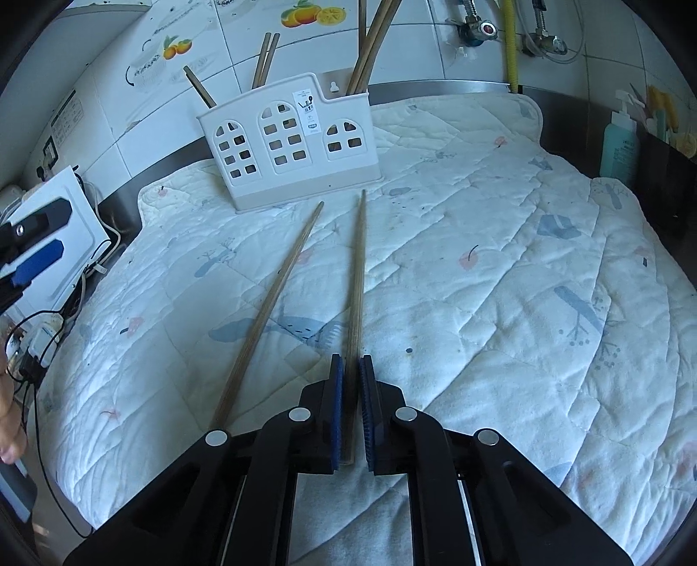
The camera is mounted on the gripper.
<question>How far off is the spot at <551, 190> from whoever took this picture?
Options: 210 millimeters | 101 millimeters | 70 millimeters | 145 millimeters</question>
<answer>210 millimeters</answer>
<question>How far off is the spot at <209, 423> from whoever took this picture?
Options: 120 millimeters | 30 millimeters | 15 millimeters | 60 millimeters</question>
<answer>120 millimeters</answer>
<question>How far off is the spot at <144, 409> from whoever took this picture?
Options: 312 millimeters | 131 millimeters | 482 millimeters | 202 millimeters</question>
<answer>131 millimeters</answer>
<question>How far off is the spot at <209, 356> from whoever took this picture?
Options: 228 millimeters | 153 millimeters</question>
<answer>153 millimeters</answer>
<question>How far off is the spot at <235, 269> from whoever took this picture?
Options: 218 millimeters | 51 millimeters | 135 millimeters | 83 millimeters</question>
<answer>218 millimeters</answer>
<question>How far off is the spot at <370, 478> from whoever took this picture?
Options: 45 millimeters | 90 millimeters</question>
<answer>90 millimeters</answer>
